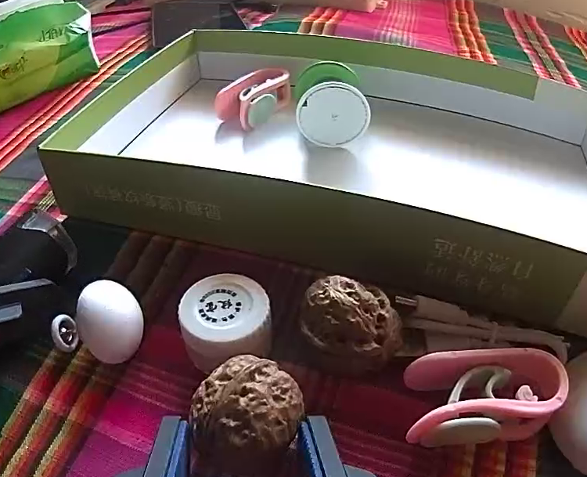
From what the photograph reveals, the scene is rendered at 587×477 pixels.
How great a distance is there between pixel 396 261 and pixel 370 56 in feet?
0.49

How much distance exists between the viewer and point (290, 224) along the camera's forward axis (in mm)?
157

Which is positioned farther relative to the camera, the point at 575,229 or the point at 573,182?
the point at 573,182

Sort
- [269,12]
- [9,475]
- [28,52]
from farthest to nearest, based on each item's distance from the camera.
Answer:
[269,12] → [28,52] → [9,475]

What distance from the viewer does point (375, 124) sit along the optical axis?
245 mm

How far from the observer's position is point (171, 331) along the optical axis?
151 millimetres

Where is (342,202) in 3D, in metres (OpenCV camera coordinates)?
(0.015, -0.011, 0.144)

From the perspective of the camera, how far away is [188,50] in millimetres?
272

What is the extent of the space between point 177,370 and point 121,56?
0.30 meters

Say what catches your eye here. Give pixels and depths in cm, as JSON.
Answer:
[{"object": "green-and-white disc", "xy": [333, 110], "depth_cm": 21.5}, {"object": "white cap", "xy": [225, 319], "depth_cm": 13.3}, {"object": "tray", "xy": [321, 236], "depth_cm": 15.6}, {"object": "brown walnut", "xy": [246, 412], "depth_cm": 10.6}, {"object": "pink clip", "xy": [254, 95], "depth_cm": 23.7}]

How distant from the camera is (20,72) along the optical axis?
28.4cm

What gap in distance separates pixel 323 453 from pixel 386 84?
217mm

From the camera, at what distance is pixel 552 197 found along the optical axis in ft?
0.67

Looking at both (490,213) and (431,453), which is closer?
(431,453)

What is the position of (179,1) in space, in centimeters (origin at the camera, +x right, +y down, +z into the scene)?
(-10.6, -24.1, 43.4)

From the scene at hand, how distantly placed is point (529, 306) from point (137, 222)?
14.6cm

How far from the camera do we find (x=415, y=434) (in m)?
0.11

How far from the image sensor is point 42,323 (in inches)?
5.54
